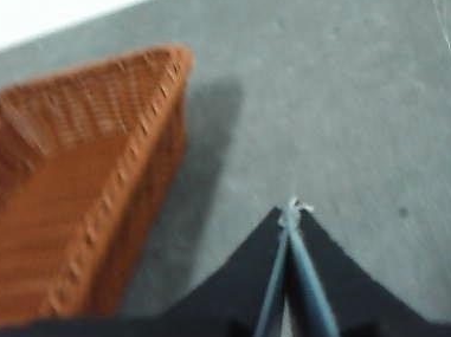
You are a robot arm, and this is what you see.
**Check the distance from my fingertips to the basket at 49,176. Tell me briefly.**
34.2 cm from the fingertips.

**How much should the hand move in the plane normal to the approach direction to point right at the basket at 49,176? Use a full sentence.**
It's 19.0 cm to the left and 12.3 cm down in the gripper's frame.

